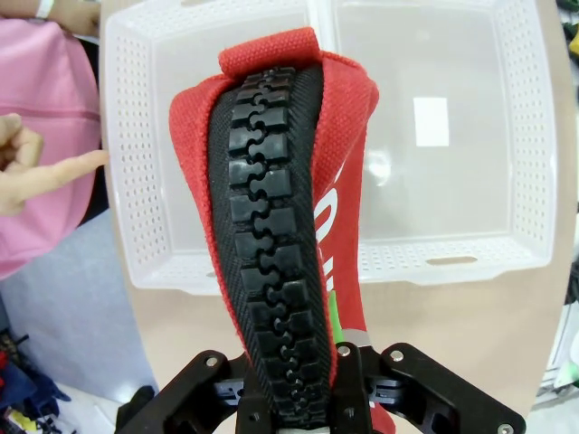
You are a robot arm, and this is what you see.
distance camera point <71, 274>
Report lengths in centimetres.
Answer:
155.5 cm
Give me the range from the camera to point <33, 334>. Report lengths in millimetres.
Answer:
1782 mm
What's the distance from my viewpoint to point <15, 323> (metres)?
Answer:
1.803 m
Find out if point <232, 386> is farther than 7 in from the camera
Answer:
no
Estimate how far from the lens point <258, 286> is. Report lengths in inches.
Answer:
2.6 in
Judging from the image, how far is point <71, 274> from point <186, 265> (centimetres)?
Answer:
167.5 cm
